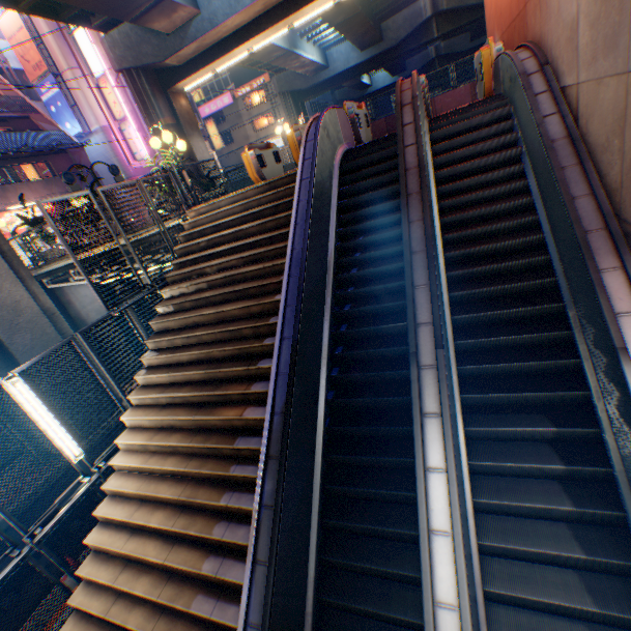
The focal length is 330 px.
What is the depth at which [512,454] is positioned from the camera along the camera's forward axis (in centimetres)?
410

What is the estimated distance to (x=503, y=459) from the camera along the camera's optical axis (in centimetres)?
408

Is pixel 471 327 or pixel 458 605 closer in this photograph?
pixel 458 605

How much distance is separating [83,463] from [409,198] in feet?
46.8

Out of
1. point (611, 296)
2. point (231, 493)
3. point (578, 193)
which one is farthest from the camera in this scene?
point (231, 493)

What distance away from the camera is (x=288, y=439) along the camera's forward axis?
4.22 metres

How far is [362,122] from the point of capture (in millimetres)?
10353

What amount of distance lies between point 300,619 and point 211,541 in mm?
1736

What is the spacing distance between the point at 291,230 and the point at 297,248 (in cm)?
44

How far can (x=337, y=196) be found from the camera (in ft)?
23.8

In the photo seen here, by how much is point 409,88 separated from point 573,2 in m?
2.57

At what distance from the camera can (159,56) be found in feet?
55.3

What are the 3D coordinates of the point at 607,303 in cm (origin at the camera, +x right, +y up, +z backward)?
(304, 13, -352)

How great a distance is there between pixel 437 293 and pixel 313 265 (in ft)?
7.27

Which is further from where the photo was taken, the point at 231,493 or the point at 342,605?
the point at 231,493

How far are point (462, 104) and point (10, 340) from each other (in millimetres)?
23274

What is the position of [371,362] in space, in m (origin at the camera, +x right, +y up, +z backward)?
(0.93, -0.78, -5.53)

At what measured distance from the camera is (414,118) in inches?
230

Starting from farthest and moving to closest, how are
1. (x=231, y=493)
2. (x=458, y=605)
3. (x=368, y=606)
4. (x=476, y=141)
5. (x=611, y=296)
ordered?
(x=476, y=141) → (x=231, y=493) → (x=368, y=606) → (x=611, y=296) → (x=458, y=605)

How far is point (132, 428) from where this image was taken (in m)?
6.72

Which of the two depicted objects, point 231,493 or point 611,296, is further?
point 231,493

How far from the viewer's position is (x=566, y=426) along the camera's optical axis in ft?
13.0

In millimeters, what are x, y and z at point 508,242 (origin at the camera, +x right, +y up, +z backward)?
(3026, 1135, -5302)
